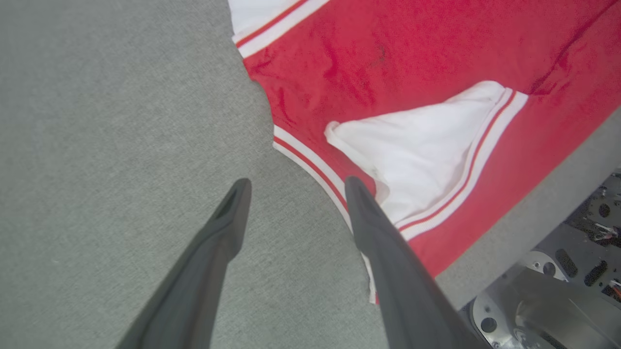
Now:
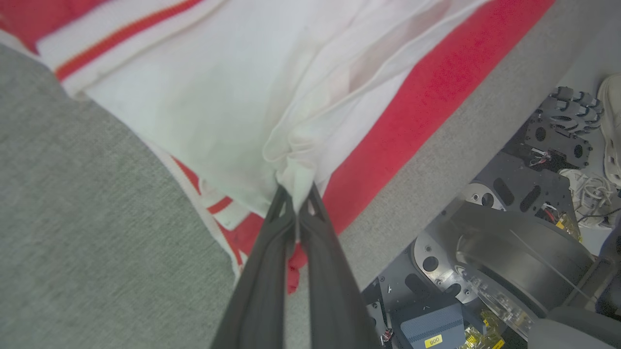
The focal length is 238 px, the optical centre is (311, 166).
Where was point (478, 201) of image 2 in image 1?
[539, 269]
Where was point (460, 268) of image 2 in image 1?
[519, 332]
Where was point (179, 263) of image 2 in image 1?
[336, 278]
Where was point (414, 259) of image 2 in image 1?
[472, 317]
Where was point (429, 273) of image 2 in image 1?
[486, 334]
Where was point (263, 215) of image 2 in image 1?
hidden
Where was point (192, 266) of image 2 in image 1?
[343, 282]
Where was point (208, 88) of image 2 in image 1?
[373, 181]
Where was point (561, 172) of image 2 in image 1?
out of view
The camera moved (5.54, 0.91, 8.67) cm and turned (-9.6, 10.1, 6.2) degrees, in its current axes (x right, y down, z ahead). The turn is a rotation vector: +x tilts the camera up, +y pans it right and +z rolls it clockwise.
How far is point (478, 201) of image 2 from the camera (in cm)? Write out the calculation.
Same point in image 1: (539, 269)
Lens distortion: too large to triangulate
Depth ≈ 41.8 cm
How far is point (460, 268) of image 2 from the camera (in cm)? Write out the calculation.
Same point in image 1: (519, 332)
Lens distortion: too large to triangulate
Depth ≈ 39.4 cm
